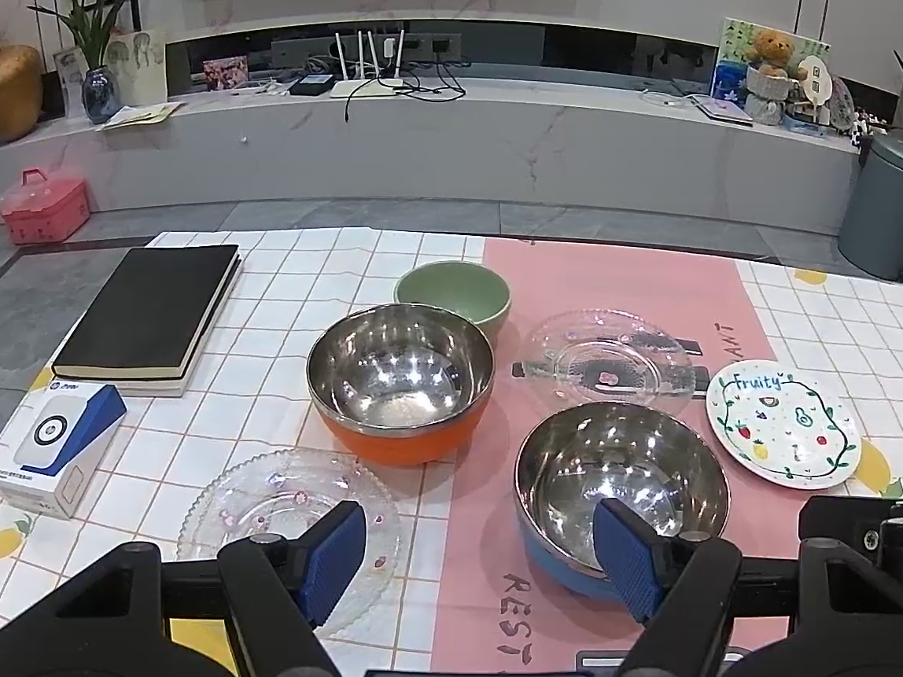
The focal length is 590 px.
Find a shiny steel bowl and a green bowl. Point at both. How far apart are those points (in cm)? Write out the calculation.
Shiny steel bowl: at (635, 455), depth ≈ 36.0 cm
Green bowl: at (473, 292), depth ≈ 51.3 cm
Offset across the image ≈ 16.1 cm
Depth offset = 51.3 - 36.0 = 15.3 cm
Distance = sqrt(offset across the image^2 + depth offset^2) = sqrt(16.1^2 + 15.3^2) = 22.2 cm
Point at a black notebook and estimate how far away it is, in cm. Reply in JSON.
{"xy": [141, 327], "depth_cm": 47.9}
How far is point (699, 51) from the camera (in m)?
1.547
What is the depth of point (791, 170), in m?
1.490
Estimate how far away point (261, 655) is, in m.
0.064
